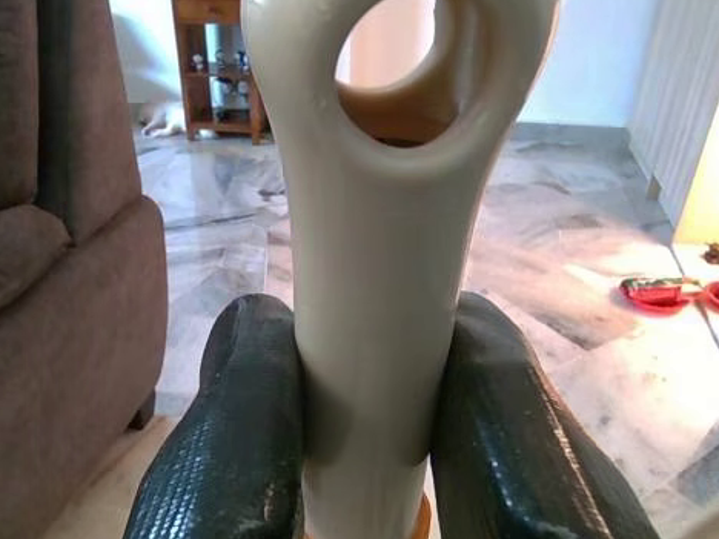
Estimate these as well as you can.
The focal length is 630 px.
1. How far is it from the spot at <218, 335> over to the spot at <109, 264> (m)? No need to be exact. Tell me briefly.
0.84 meters or so.
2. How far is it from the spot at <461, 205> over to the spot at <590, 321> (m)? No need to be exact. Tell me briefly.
1.49 meters or so.
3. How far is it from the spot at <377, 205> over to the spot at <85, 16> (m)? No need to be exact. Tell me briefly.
0.91 meters or so.
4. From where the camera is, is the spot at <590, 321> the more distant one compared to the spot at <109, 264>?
Yes
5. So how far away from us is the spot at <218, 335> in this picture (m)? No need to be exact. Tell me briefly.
Roughly 0.10 meters from the viewpoint.
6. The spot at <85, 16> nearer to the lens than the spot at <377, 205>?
No
